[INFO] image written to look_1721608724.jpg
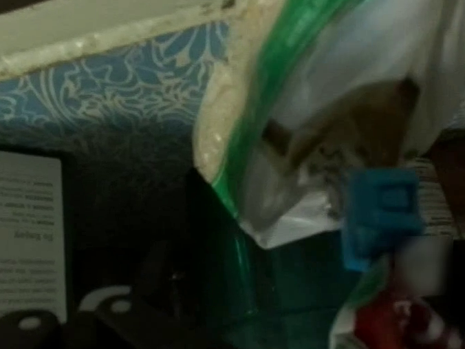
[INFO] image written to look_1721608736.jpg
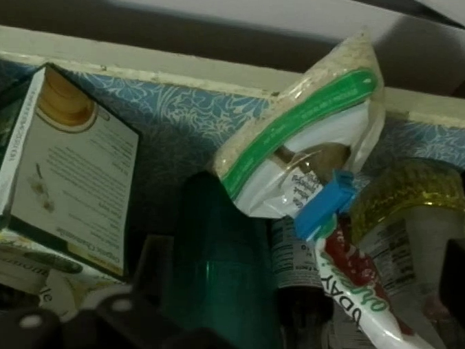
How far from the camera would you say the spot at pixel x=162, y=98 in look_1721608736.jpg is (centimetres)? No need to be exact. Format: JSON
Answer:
{"value_cm": 32}
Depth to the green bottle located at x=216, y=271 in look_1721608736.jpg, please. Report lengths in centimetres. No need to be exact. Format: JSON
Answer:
{"value_cm": 32}
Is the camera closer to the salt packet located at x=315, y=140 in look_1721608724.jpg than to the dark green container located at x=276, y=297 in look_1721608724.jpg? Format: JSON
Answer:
{"value": true}
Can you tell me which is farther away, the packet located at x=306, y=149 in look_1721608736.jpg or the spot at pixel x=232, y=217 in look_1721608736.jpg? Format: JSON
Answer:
{"value": "spot at pixel x=232, y=217 in look_1721608736.jpg"}
